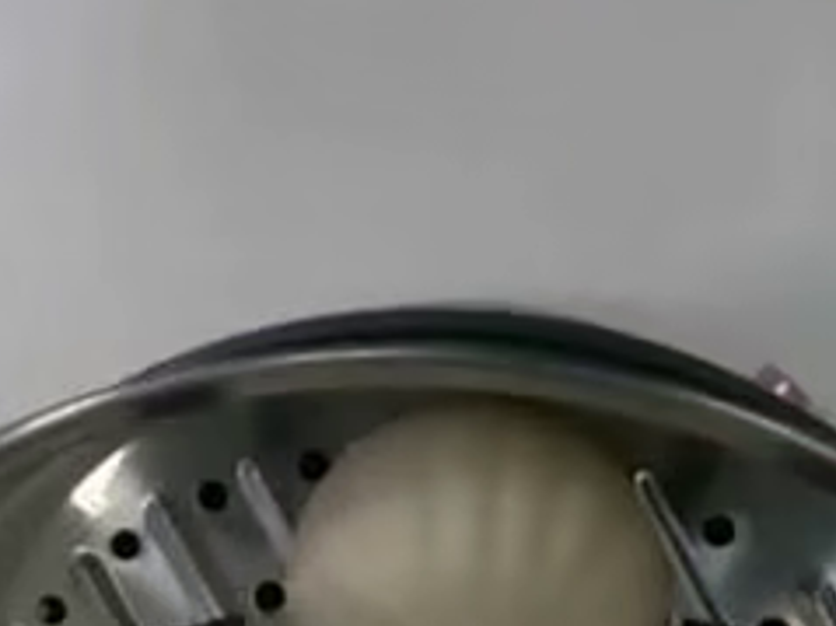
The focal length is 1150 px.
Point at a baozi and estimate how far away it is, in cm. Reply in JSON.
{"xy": [463, 582], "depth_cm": 19.8}
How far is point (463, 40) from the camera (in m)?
0.376
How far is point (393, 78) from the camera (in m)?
0.379
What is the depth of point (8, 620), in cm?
25.2
